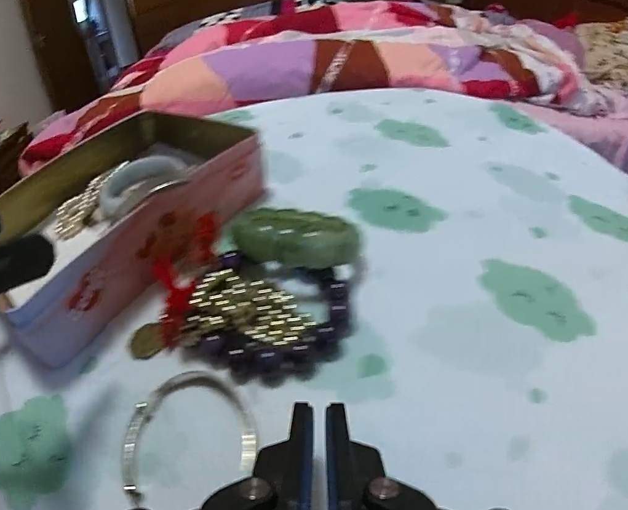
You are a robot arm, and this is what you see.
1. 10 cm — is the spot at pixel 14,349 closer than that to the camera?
no
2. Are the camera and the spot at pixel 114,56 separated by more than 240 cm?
yes
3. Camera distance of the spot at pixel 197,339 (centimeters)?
16.5 cm
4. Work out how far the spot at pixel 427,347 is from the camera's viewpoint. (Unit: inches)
6.4 in
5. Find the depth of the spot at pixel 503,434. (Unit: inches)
5.0 in
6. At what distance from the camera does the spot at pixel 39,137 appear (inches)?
30.0 in
